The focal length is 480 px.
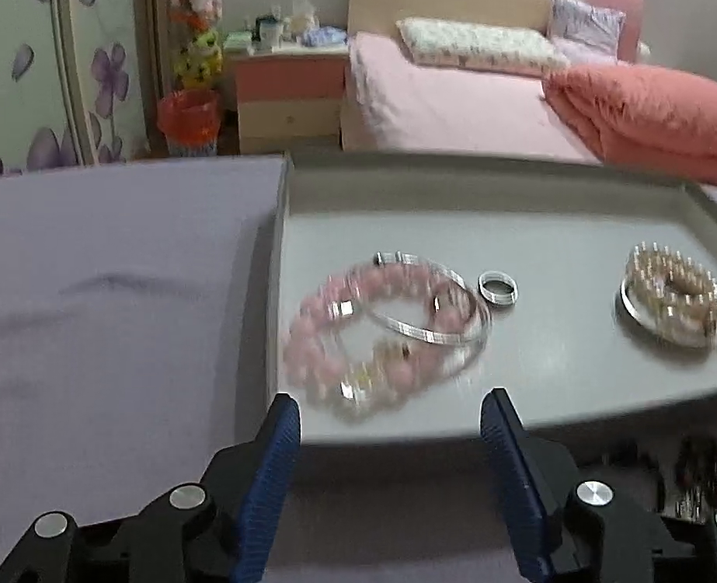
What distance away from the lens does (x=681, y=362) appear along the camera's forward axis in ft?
0.706

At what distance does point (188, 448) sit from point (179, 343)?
0.189 feet

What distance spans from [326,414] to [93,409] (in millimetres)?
104

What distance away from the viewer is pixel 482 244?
28.7 cm

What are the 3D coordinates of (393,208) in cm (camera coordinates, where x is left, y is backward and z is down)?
(-2.3, -30.9, -5.4)

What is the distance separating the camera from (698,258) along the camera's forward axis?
29.2 cm

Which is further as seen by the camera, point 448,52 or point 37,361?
point 448,52

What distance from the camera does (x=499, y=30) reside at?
71.38 inches

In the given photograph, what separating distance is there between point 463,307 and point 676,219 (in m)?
0.244

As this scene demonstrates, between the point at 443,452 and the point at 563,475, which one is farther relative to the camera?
the point at 443,452

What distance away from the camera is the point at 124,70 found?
1556 millimetres

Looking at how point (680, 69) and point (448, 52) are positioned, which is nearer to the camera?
point (448, 52)

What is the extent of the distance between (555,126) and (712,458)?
1.320 m

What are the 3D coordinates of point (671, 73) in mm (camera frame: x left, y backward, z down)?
(-964, -1145, -681)

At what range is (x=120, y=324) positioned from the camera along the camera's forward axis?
8.73 inches

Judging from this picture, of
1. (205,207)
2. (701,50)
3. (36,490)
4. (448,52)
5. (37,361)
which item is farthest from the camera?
(701,50)

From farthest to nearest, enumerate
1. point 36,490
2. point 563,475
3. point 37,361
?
point 37,361 → point 36,490 → point 563,475

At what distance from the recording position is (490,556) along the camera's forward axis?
0.481ft

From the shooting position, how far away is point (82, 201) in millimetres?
310

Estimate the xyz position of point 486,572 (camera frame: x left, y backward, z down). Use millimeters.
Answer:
(-43, -142, 98)

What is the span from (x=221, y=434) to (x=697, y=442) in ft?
0.694

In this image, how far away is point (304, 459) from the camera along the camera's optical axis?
15.0 cm

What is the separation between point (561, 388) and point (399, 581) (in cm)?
11.6
